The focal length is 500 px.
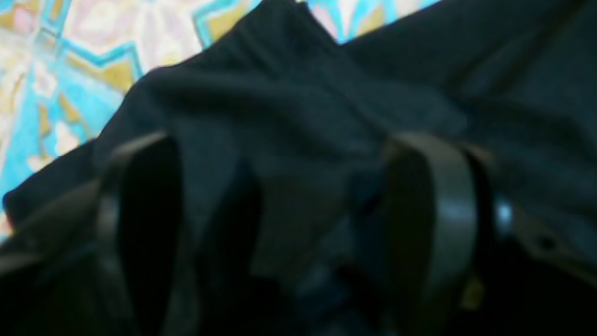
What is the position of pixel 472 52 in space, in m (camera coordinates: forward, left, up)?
(0.169, -0.058, 0.038)

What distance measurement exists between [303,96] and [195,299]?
0.089 metres

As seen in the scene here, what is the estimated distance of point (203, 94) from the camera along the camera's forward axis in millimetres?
166

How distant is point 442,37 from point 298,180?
6.9 centimetres

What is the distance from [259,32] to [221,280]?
0.089 metres

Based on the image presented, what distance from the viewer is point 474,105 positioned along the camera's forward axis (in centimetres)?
16.8

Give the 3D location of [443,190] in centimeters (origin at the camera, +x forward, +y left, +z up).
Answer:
(8.4, -2.4, -0.4)

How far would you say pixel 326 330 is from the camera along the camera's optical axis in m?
0.174

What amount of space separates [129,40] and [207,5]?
3.6cm

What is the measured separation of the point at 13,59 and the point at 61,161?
50mm

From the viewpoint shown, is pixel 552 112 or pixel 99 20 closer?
pixel 552 112

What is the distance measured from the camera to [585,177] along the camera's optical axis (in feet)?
0.523

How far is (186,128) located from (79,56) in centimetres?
7.4

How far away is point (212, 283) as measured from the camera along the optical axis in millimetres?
183

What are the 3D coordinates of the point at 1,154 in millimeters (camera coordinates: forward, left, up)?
(225, 134, 6)

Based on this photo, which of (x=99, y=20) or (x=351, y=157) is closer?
(x=351, y=157)

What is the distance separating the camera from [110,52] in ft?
0.673

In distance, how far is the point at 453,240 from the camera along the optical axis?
8.3cm

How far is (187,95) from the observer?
0.168 meters

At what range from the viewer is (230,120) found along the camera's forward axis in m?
0.165
